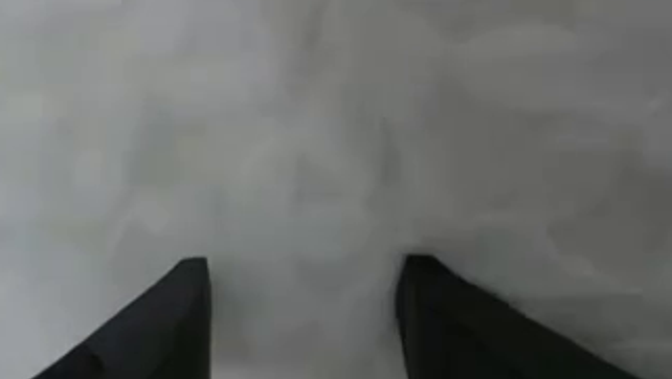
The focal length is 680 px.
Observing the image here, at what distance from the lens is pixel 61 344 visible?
127 mm

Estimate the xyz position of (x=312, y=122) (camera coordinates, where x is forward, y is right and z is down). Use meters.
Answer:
(0.101, -0.004, -0.010)

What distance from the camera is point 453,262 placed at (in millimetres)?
102

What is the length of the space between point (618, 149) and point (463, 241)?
0.024m

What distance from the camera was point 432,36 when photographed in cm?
9.3

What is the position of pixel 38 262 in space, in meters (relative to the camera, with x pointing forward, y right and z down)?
(0.126, -0.058, 0.014)

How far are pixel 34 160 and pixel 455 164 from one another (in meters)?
0.078

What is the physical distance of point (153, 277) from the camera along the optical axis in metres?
0.118

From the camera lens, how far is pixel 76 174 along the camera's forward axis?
4.76 inches

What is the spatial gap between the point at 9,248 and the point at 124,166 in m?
0.033

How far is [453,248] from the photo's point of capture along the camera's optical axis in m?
0.101

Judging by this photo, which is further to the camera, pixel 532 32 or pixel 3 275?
pixel 3 275

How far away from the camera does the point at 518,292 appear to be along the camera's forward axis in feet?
0.327

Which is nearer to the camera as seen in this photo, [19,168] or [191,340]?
[191,340]

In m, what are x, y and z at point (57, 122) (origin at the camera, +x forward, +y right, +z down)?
(0.120, -0.052, -0.012)

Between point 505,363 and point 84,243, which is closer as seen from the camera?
point 505,363

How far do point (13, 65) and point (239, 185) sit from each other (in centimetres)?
5.1

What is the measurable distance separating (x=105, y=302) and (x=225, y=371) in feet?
0.087

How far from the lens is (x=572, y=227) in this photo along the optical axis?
95 millimetres

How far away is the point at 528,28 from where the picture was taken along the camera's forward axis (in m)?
0.090
